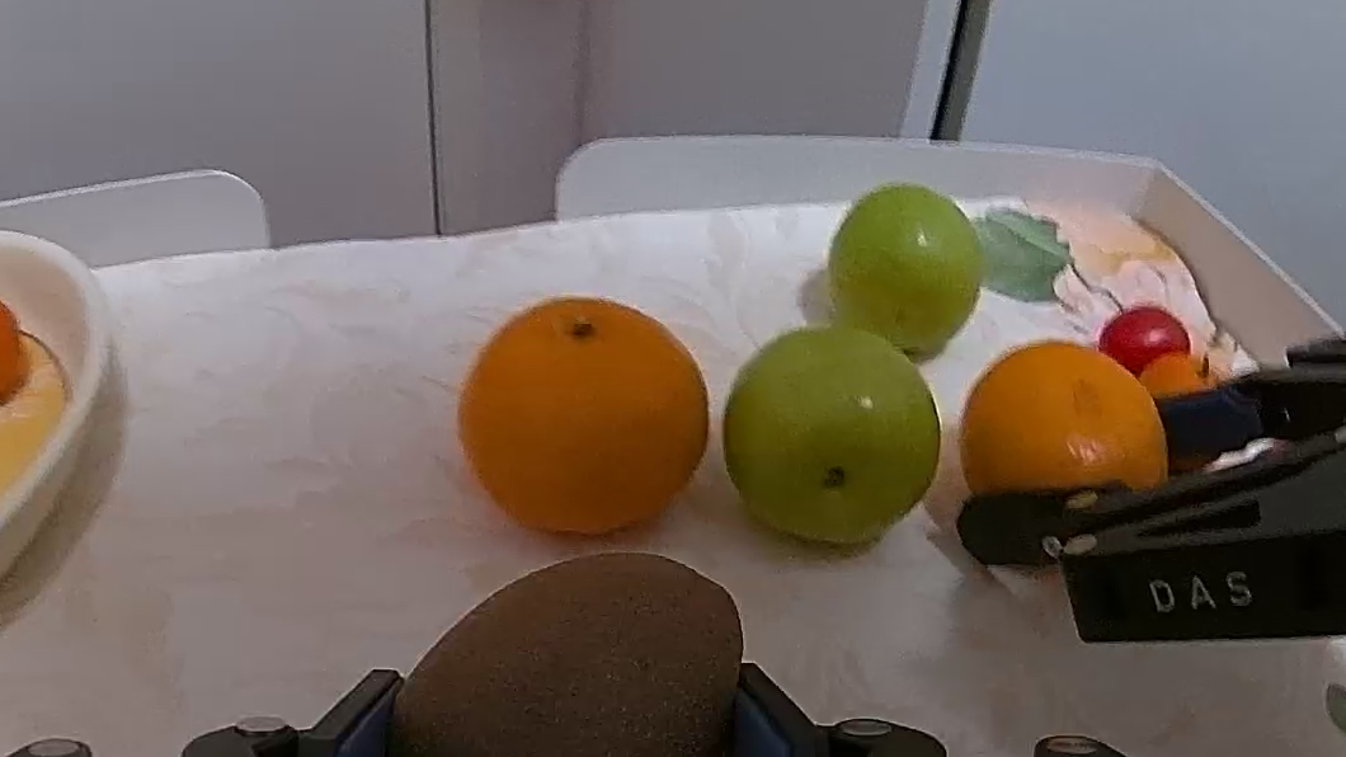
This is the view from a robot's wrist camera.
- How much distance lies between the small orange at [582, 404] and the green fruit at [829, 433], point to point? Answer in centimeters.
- Approximately 5.6 centimetres.
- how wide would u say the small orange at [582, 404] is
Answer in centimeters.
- Approximately 5.9 centimetres.
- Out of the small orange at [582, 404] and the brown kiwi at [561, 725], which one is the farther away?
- The small orange.
